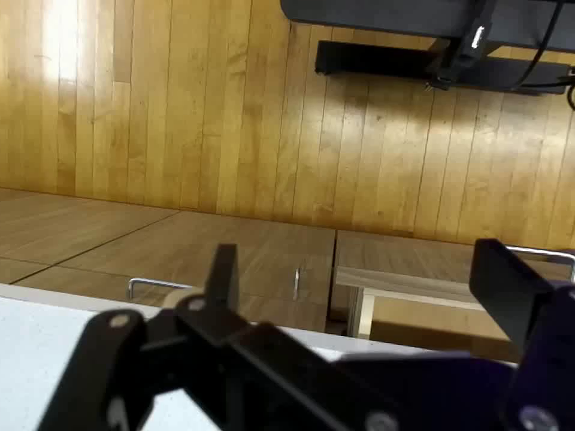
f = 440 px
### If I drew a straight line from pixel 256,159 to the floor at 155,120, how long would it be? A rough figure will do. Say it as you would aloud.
One foot

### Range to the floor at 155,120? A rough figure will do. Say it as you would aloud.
Four feet

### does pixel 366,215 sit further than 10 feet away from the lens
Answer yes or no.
No

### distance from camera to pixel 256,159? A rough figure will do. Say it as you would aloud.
Four feet

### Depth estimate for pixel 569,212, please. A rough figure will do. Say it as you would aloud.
Four feet

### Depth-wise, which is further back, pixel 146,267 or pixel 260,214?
Pixel 260,214

